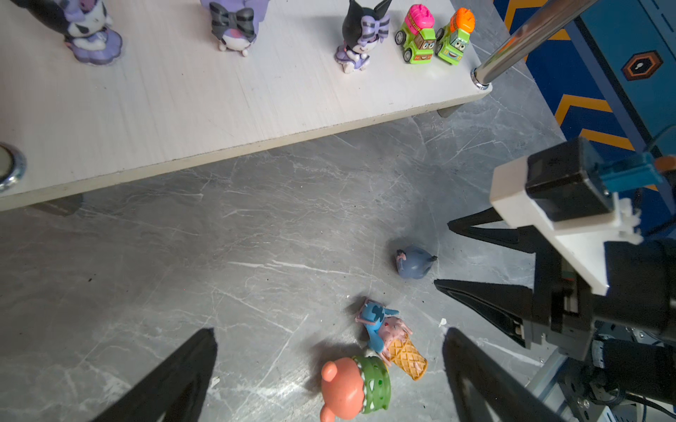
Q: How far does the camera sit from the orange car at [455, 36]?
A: 0.275 meters
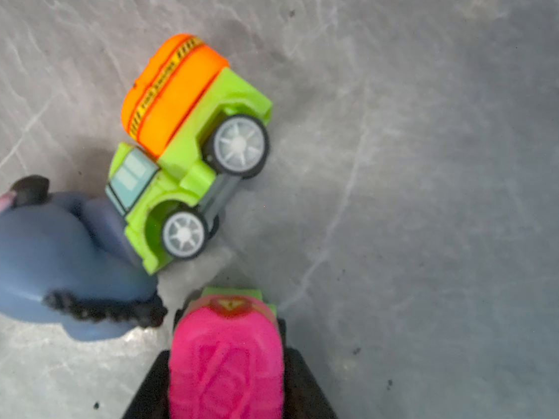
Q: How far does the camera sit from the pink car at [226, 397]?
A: 0.073 meters
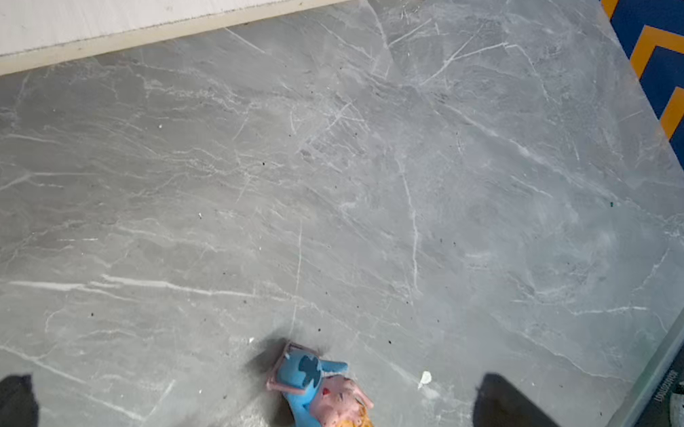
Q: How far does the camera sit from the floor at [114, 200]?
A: 0.222 meters
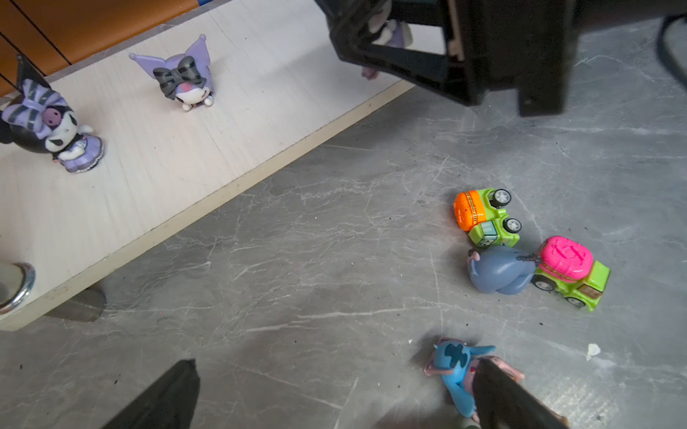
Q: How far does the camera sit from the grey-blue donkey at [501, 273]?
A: 0.201 meters
